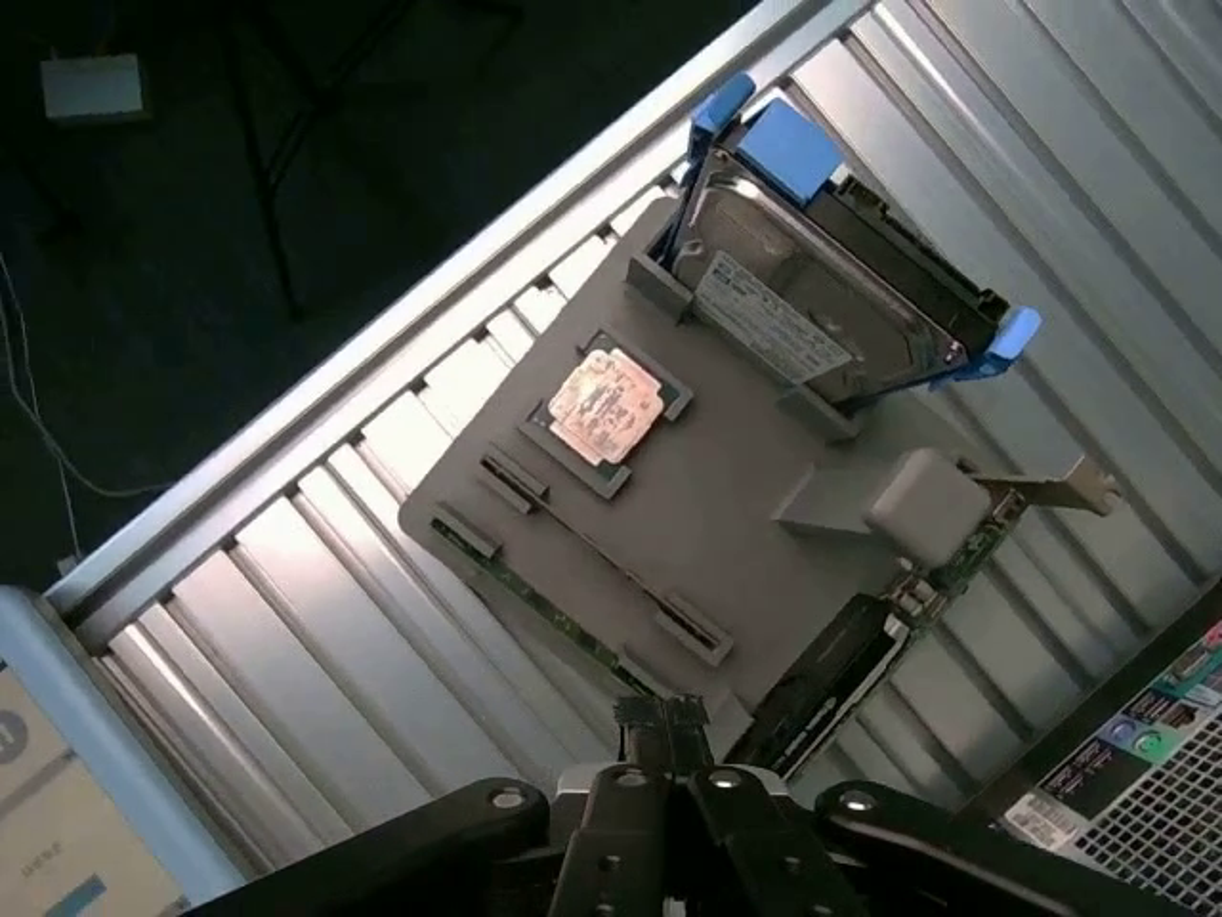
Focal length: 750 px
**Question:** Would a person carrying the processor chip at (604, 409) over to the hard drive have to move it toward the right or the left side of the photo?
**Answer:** Right

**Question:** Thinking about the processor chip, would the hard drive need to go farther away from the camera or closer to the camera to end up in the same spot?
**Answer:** Farther

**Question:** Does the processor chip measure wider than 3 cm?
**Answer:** Yes

